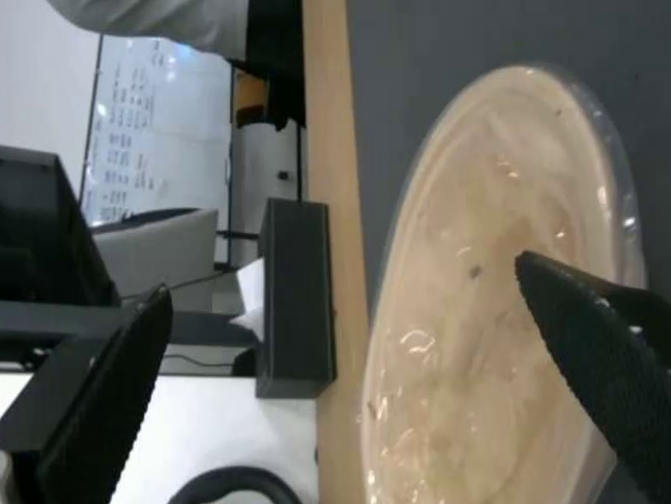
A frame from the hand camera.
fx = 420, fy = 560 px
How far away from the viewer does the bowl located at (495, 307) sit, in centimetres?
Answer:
roughly 23.0 cm
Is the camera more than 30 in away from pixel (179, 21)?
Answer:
yep
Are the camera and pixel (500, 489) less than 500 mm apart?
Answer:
yep
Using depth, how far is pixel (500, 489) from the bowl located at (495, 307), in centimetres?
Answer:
roughly 6.9 cm
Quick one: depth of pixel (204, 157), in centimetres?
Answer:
roughly 279.3 cm
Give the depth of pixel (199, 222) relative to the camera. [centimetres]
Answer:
roughly 169.0 cm
